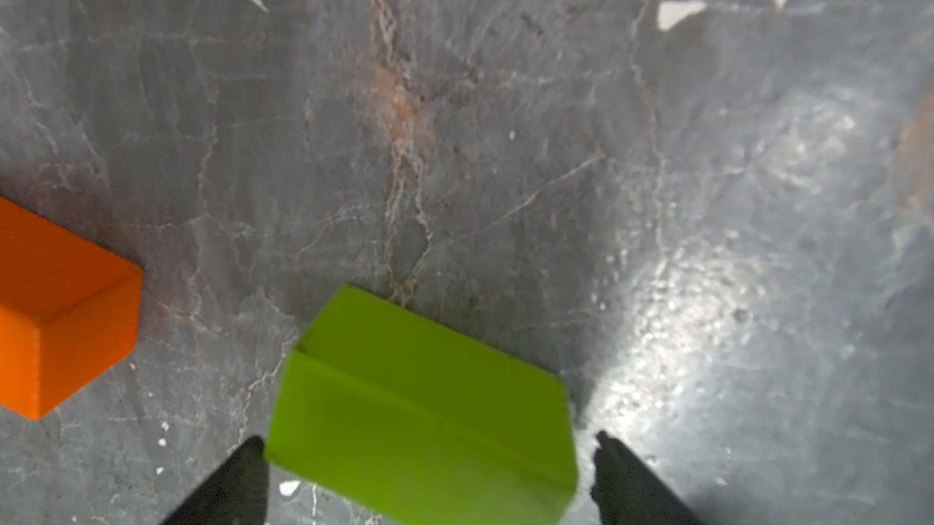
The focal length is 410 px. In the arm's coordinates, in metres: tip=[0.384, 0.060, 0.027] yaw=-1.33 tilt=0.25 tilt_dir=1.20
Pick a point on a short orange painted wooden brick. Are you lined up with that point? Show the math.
Short orange painted wooden brick: at (8, 303)
Spot straight below the gripper: (443, 455)
Gap right in the picture ~ -0.104 m
Gap up in the picture ~ 0.030 m
Picture right, in the arm's axes = (cos(yaw), sin(yaw)) = (cos(-1.33), sin(-1.33)) = (0.238, -0.971)
Picture up, in the arm's axes = (-sin(yaw), cos(yaw)) = (0.971, 0.238)
Move = gap right * picture right + gap up * picture up = -0.104 * (0.238, -0.971) + 0.030 * (0.971, 0.238) = (0.004, 0.108) m
New position = tip + move = (0.384, 0.060) + (0.004, 0.108) = (0.388, 0.168) m
Length of the move = sqrt(0.004**2 + 0.108**2) = 0.108 m
Lined up (within 0.02 m)? 0.108 >= 0.02, so no
